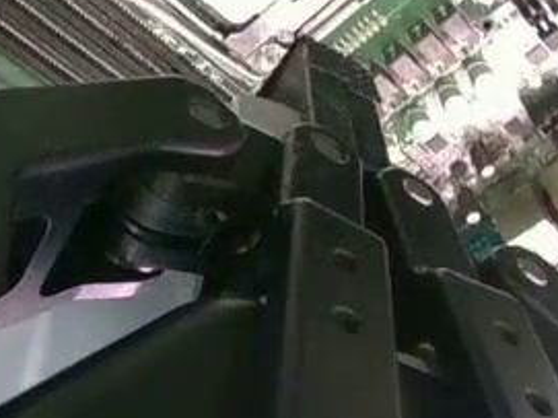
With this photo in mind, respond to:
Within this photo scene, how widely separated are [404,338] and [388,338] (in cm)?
2.0

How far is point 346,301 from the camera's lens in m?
0.088

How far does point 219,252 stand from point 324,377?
0.138 ft

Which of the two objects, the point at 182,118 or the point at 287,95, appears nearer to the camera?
the point at 182,118

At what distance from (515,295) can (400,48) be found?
0.164 meters

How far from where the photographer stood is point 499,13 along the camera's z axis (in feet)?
0.858

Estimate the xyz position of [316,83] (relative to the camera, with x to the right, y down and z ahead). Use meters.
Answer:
(0.006, -0.022, 0.141)

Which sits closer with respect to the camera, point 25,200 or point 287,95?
point 25,200

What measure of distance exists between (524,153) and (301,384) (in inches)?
9.69

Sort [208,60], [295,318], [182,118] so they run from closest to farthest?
1. [295,318]
2. [182,118]
3. [208,60]

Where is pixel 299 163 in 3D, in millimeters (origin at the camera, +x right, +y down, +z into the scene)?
(3, -6, 115)

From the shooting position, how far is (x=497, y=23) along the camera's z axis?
26.4 cm

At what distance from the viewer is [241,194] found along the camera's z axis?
0.114 metres

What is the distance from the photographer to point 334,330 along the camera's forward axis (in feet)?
0.273

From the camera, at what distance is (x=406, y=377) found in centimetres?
9.4

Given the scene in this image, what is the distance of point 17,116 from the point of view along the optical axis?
3.69 inches

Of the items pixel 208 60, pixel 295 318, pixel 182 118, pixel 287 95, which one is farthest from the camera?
pixel 208 60

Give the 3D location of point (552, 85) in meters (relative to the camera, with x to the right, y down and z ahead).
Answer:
(0.095, -0.043, 0.282)

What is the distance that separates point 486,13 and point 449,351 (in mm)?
191

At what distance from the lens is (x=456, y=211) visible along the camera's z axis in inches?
12.36

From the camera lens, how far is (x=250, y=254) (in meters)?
0.107

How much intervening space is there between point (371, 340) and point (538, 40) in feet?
0.695
